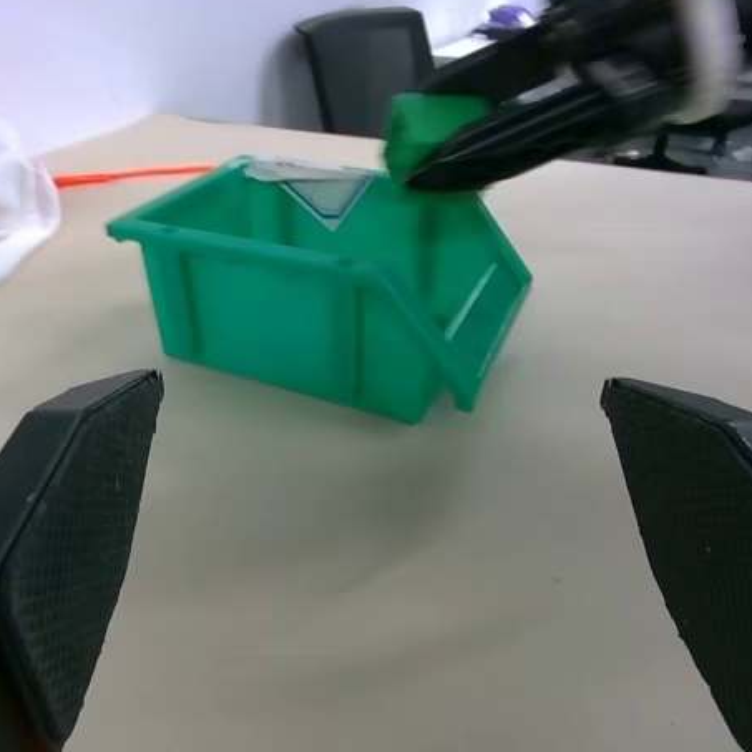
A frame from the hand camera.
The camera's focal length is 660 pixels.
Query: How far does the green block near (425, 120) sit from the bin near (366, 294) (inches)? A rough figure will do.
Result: ~3 in.
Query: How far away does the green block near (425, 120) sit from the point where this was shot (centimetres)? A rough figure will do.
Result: ~26 cm.
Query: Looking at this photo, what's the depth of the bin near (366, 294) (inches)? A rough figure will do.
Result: ~10 in.
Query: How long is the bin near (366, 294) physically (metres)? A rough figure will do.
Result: ~0.19 m.
